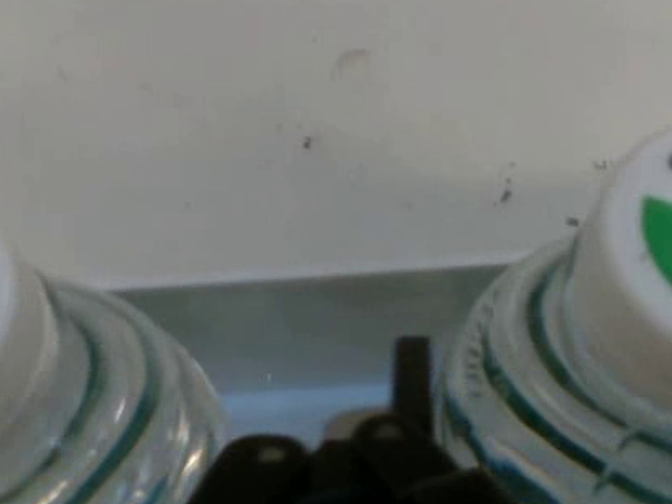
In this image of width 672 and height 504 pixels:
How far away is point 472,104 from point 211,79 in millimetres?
93

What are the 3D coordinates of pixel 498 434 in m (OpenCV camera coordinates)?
(0.023, 0.026, 0.142)

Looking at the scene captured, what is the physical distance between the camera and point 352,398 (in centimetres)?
29.4

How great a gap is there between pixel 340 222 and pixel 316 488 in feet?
0.648

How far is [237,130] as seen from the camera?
13.47 inches

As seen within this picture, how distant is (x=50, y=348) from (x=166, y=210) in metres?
0.214

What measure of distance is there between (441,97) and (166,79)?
97 mm

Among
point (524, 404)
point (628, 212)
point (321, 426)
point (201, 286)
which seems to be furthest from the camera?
point (321, 426)

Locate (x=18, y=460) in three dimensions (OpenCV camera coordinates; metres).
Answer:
(-0.037, 0.024, 0.120)

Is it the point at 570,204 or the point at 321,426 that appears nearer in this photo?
the point at 321,426

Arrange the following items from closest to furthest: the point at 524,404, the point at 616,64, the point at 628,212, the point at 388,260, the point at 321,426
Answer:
the point at 628,212 → the point at 524,404 → the point at 321,426 → the point at 388,260 → the point at 616,64

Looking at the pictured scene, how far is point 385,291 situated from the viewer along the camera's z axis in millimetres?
237

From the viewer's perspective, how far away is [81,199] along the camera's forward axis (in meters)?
0.332

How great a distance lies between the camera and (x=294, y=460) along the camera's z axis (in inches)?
5.03

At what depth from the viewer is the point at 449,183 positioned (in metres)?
0.330

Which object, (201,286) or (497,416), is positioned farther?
(201,286)

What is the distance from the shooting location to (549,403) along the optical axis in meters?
0.133

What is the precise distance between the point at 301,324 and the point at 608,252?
151 mm

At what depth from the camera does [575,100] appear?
34.3cm

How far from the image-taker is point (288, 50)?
0.357 m

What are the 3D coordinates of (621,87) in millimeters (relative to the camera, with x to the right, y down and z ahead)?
(101, -58, 345)

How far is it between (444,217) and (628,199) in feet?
0.704

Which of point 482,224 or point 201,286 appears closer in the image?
point 201,286
